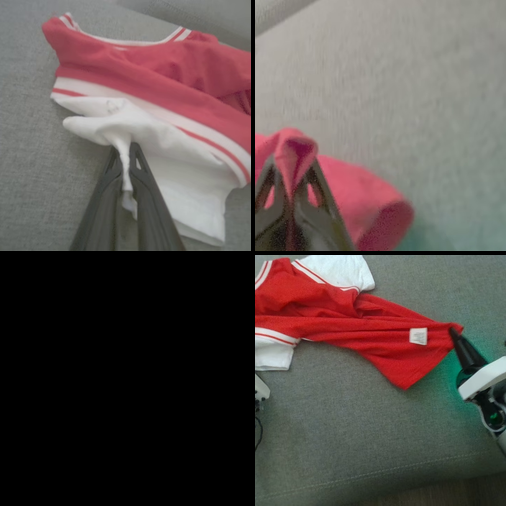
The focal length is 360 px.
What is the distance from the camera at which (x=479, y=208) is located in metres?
0.14

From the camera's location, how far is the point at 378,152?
17.2 cm

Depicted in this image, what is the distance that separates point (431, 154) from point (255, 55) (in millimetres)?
210

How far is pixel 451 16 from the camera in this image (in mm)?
208

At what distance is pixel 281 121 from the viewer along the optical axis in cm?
21.5

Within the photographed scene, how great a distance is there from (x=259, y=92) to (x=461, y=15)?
142 mm

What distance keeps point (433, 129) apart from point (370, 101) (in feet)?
0.14

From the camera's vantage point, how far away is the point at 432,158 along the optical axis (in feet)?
0.52

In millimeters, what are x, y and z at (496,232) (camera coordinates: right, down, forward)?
(38, 36, 133)

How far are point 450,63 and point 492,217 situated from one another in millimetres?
80

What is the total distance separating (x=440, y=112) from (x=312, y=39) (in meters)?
0.14

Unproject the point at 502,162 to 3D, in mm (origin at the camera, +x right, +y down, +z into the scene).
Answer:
(44, 14, 147)

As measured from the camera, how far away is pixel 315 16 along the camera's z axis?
0.975ft

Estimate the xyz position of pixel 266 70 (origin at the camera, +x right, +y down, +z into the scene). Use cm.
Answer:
(-8.9, -4.5, 27.1)

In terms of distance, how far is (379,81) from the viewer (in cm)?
20.0

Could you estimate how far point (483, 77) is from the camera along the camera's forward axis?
17.3 centimetres

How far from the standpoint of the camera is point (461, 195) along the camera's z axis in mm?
146
